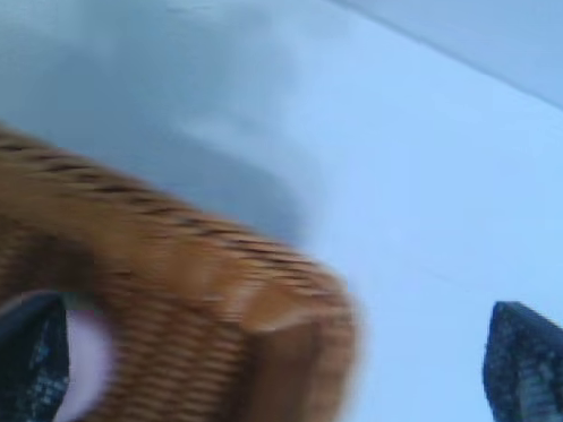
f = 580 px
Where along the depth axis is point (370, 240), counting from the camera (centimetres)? approximately 31.0 centimetres
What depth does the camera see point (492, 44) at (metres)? approximately 0.299 metres
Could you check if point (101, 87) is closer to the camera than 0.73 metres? yes
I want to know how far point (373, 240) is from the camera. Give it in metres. approximately 0.310 metres
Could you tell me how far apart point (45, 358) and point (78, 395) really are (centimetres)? approximately 19.1 centimetres
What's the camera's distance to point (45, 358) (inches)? approximately 4.4 inches
